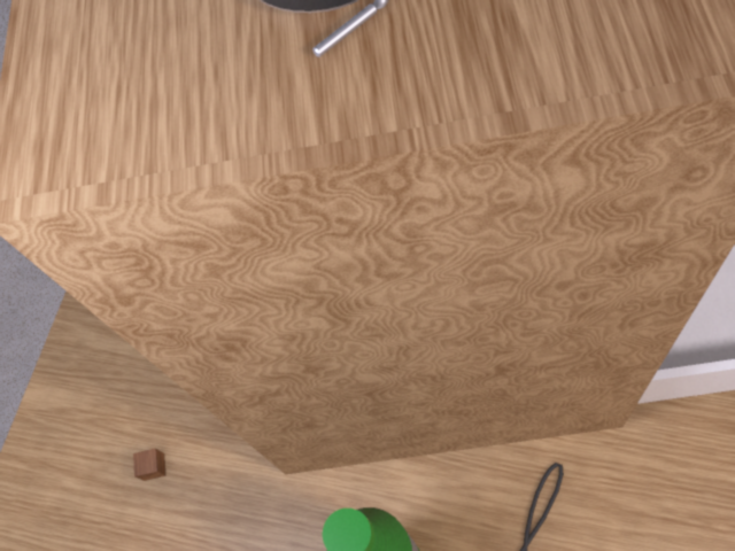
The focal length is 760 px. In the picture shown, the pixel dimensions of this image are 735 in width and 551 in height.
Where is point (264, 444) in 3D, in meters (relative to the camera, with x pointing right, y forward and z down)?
(-0.083, 0.616, 0.137)

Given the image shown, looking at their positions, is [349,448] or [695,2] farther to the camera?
[349,448]

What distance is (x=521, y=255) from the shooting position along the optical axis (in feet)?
1.192

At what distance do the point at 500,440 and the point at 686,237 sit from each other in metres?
0.365

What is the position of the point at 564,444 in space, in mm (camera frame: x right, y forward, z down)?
(179, 694, 154)

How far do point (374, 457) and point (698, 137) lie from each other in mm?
475

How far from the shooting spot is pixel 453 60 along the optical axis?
0.295 meters

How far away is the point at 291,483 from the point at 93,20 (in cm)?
49.1

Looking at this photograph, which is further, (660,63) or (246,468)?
(246,468)

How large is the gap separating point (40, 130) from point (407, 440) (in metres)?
0.429

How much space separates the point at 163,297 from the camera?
36.3 cm

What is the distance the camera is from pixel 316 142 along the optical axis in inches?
11.31

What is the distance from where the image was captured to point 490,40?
297 mm

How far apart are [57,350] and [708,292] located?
2.165 feet

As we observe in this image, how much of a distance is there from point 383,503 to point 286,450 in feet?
0.379

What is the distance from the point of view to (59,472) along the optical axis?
29.59 inches

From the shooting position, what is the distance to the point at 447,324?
16.93 inches

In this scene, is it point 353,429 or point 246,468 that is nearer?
point 353,429

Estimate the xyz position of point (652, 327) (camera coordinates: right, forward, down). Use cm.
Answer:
(17.6, 47.0, 3.2)

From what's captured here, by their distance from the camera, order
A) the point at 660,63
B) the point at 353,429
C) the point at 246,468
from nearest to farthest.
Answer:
1. the point at 660,63
2. the point at 353,429
3. the point at 246,468

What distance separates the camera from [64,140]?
0.305m

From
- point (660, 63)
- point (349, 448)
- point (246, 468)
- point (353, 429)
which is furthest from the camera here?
point (246, 468)

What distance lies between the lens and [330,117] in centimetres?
29.1
